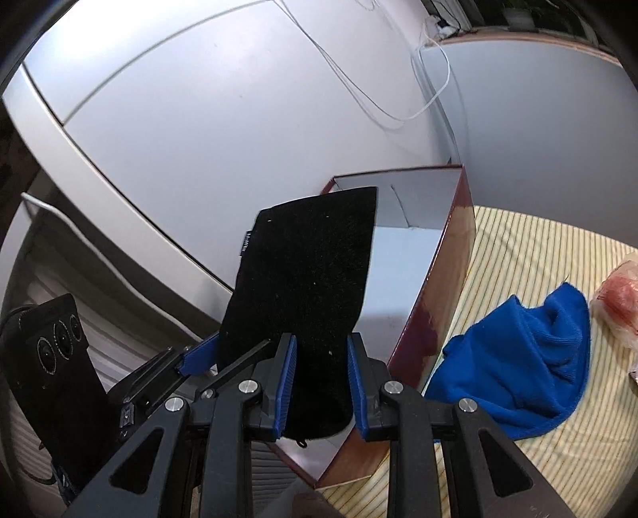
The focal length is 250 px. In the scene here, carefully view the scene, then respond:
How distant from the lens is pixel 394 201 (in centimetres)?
30.3

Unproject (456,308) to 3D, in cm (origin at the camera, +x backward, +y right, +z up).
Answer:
(-23.1, 14.7, -3.6)

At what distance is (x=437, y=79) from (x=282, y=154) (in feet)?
1.520

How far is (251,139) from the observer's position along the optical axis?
0.792 feet

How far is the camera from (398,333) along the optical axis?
9.68 inches

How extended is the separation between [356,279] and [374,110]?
1.176 ft

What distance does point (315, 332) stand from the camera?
0.422ft

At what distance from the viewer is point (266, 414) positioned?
65 millimetres

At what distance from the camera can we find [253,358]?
0.120 m

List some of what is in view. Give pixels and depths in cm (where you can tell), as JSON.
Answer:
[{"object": "striped bed", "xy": [530, 247]}, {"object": "open maroon box", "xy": [447, 287], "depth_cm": 19.0}]

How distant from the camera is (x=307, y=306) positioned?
0.136m

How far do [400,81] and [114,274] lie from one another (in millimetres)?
584

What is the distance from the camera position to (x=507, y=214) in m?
0.246

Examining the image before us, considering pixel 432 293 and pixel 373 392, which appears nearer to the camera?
pixel 373 392

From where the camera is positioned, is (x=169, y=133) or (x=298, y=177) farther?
(x=298, y=177)

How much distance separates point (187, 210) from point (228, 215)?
0.047 meters

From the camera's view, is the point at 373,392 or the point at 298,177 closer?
the point at 373,392

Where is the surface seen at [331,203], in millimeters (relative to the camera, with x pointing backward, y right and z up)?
(-161, 9, 48)
